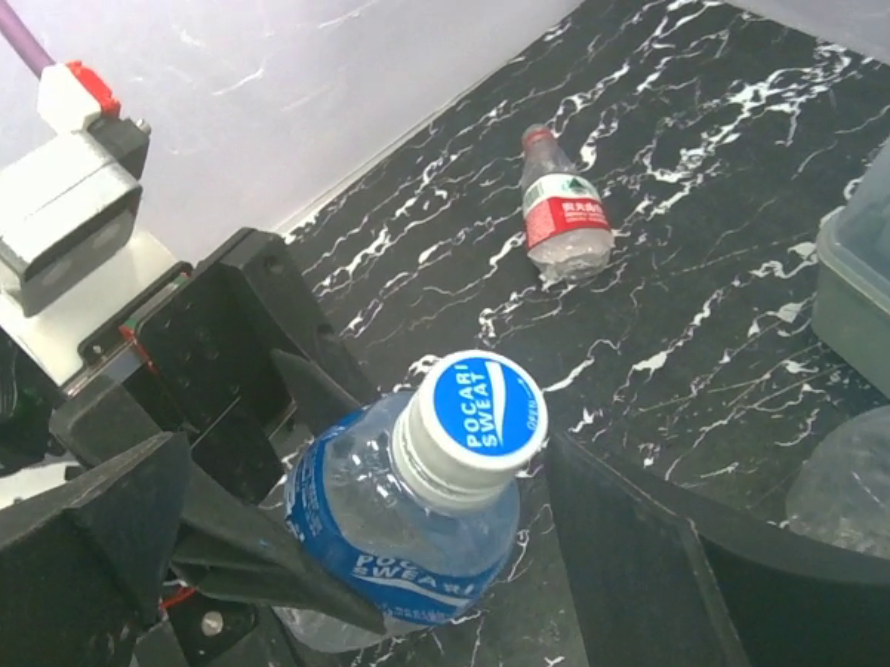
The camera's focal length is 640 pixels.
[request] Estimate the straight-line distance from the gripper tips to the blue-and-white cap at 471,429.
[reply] Roughly 26 millimeters.
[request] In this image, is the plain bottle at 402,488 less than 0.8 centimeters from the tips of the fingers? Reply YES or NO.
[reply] NO
